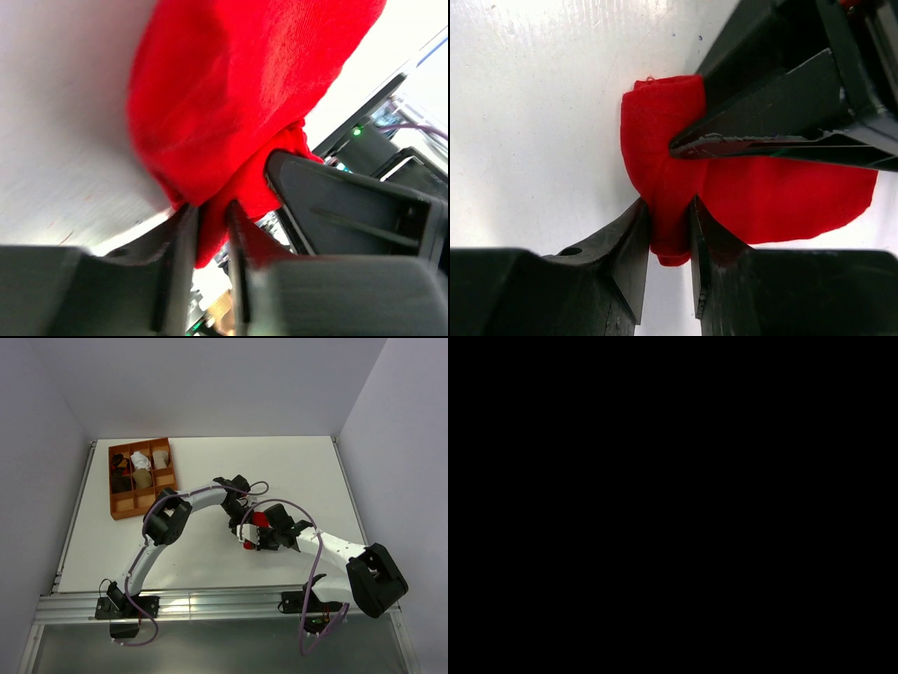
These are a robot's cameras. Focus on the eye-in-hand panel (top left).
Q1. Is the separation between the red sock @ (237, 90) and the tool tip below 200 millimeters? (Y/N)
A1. Y

